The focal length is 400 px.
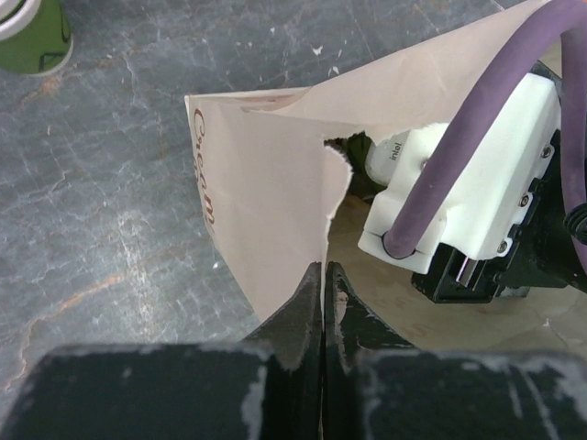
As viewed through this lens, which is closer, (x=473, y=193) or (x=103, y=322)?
(x=473, y=193)

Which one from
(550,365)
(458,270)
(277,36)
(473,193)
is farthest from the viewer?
(277,36)

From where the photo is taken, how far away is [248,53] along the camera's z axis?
1.221 ft

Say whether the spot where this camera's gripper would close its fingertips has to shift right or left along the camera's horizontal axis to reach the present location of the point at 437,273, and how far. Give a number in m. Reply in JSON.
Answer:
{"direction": "right", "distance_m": 0.051}

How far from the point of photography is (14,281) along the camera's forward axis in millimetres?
340

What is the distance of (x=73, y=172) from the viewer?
0.347m

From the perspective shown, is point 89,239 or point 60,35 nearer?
point 60,35

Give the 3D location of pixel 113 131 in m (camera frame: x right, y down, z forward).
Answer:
(-0.152, -0.075, 0.351)

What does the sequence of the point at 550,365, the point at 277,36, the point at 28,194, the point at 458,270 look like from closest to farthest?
the point at 550,365, the point at 458,270, the point at 28,194, the point at 277,36

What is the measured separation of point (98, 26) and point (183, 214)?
172 mm

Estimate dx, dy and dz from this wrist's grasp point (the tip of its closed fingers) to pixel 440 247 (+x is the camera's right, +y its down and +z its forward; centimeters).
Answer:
(5.2, -0.7, 2.0)

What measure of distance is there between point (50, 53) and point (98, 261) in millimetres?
164

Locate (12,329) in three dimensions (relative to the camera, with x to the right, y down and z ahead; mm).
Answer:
(-226, 89, 341)

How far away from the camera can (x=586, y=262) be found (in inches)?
5.35

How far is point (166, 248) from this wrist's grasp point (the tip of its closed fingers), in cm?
24.8

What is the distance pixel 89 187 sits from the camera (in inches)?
13.75

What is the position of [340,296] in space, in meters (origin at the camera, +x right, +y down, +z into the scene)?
(0.013, 0.021, 0.106)

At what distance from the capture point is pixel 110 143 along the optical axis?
0.351 m

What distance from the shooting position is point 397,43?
0.403 m

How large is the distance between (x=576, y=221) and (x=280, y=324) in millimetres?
118

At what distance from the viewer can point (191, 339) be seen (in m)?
0.371

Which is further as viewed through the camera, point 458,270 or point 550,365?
point 458,270

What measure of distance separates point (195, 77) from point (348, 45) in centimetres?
15.2

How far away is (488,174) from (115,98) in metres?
0.327

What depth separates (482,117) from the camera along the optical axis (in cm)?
8.4

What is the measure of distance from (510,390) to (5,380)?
416 mm

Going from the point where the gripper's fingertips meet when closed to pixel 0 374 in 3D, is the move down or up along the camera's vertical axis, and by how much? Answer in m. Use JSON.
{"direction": "down", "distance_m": 0.106}
